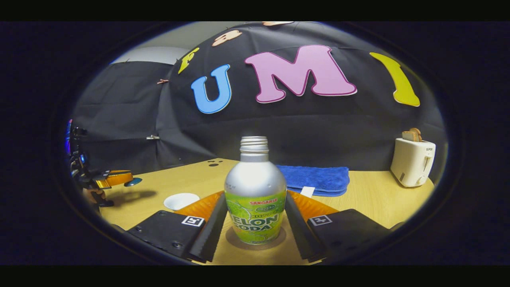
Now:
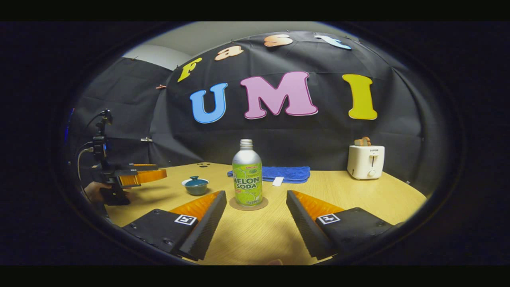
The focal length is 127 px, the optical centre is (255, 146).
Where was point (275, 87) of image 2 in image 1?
[292, 61]
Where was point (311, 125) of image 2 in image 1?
[349, 110]
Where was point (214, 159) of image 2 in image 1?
[227, 154]
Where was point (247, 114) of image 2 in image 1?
[259, 98]
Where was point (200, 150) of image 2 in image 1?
[211, 145]
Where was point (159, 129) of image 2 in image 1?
[166, 124]
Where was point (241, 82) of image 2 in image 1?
[246, 60]
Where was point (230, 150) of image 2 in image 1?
hidden
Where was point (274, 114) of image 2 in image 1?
[297, 95]
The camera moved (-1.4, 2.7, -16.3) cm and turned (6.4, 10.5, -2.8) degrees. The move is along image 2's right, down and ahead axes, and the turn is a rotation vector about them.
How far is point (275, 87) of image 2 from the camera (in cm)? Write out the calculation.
Same point in image 1: (292, 61)
Lens distortion: too large to triangulate
Estimated depth ≈ 56.4 cm
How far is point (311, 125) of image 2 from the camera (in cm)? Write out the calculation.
Same point in image 1: (349, 110)
Lens distortion: too large to triangulate
Estimated depth ≈ 54.3 cm
